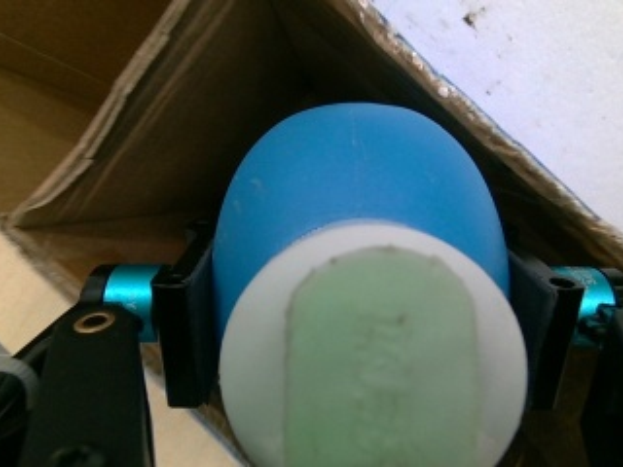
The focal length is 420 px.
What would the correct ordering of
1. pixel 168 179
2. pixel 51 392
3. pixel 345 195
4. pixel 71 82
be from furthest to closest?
pixel 71 82
pixel 168 179
pixel 345 195
pixel 51 392

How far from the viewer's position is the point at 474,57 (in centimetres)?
24.2

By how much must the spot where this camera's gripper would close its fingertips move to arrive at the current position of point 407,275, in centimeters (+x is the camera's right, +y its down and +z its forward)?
(0.5, -0.1, -5.3)

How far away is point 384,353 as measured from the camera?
0.198ft

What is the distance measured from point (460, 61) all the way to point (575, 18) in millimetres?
65

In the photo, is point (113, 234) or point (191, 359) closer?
point (191, 359)

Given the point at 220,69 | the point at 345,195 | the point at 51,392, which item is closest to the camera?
the point at 51,392

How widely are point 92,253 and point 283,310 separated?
0.297ft

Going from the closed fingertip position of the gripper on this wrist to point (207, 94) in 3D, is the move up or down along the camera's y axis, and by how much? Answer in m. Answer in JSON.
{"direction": "up", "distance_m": 0.054}

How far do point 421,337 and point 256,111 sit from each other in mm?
152

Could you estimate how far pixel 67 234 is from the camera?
12.5cm

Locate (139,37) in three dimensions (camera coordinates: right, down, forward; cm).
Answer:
(-9.7, -11.1, 23.7)

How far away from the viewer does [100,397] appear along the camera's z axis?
5.7cm

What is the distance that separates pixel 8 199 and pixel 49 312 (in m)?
0.237

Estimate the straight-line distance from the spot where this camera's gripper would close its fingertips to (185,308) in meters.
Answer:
0.048

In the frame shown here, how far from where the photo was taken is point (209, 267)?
9.1 centimetres

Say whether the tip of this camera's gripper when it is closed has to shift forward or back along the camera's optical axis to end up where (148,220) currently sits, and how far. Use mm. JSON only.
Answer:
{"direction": "forward", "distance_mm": 58}

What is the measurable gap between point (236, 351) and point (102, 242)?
9.2 cm

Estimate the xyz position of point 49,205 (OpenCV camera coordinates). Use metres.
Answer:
(-0.070, -0.008, 0.112)

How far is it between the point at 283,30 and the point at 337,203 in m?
0.104

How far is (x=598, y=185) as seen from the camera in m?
0.238

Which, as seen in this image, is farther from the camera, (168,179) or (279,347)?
(168,179)

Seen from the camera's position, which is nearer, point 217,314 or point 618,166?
point 217,314

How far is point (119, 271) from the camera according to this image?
0.285 ft

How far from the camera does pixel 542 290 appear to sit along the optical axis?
0.080 metres

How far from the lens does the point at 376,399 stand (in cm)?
6.0

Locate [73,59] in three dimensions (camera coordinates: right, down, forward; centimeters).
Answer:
(-12.0, -8.8, 21.0)
